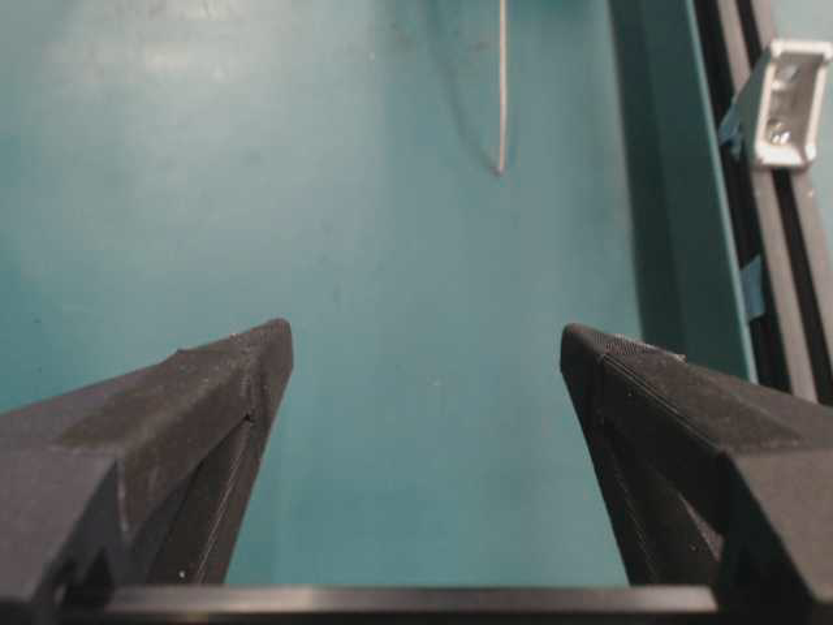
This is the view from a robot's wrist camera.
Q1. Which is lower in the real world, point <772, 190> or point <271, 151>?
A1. point <271, 151>

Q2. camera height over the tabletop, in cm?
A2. 24.4

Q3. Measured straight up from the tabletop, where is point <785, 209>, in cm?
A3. 3.3

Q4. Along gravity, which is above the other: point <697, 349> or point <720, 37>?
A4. point <720, 37>

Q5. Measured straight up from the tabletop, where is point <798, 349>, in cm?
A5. 3.6

